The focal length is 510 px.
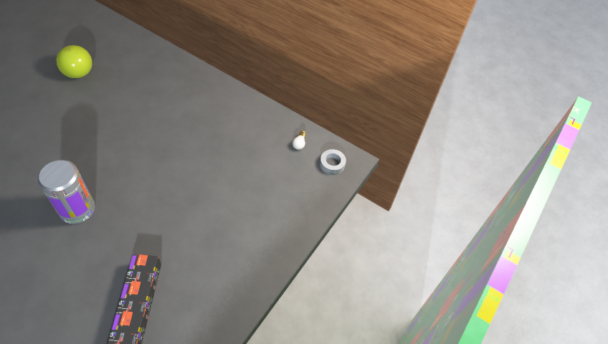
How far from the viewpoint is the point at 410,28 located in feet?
3.932

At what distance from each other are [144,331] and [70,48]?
0.654 m

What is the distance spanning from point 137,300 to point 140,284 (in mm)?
28

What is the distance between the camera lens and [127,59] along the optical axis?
1.218 metres

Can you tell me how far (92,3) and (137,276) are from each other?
2.637 ft

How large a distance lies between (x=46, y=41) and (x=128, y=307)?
2.435 ft

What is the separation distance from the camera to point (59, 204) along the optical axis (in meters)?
0.903

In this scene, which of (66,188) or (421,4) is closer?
(66,188)

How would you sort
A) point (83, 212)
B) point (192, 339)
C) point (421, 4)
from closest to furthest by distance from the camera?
point (192, 339) → point (83, 212) → point (421, 4)

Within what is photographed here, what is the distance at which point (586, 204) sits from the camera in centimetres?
184.9

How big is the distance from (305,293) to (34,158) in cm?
87.2

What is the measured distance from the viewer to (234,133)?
3.655 ft

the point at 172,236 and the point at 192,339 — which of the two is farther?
the point at 172,236

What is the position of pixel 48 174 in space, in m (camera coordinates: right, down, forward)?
(-0.440, 0.004, 0.881)

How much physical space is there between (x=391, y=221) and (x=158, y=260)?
1011 millimetres

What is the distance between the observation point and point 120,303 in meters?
0.849

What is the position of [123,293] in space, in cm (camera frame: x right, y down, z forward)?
(-30.2, 20.4, 85.9)

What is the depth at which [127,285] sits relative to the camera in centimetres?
86.7

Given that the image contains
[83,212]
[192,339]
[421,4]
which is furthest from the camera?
[421,4]

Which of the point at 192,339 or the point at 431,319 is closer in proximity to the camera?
the point at 192,339

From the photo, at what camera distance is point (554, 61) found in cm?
227.4

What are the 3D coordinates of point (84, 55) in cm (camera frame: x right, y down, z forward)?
(-48.8, -25.9, 113.6)

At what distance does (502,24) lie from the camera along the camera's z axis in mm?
2396
